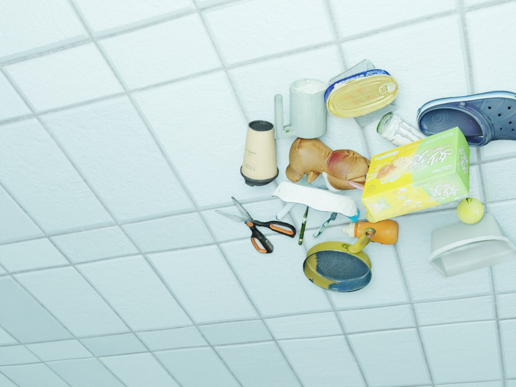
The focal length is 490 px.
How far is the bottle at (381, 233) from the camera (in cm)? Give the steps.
Edges: (342, 230), (398, 230)
Real size parallel to the image plane ≈ 15.0 cm
Size in the image = 398 - 342 = 56 px
Distance from the camera = focal length · real size / size in the image = 490 · 15.0 / 56 = 131.2 cm
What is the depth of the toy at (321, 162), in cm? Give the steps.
Edges: (289, 158), (368, 170)
Real size parallel to the image plane ≈ 18.2 cm
Size in the image = √((368 - 289)² + (170 - 158)²) = 80 px
Distance from the camera = focal length · real size / size in the image = 490 · 18.2 / 80 = 111.5 cm
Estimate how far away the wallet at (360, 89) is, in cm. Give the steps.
Edges: (330, 113), (393, 77)
Real size parallel to the image plane ≈ 15.5 cm
Size in the image = √((393 - 330)² + (113 - 77)²) = 73 px
Distance from the camera = focal length · real size / size in the image = 490 · 15.5 / 73 = 104.0 cm
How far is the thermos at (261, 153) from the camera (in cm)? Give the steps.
Edges: (254, 120), (260, 186)
Real size parallel to the image plane ≈ 15.4 cm
Size in the image = √((260 - 254)² + (186 - 120)²) = 66 px
Distance from the camera = focal length · real size / size in the image = 490 · 15.4 / 66 = 114.3 cm
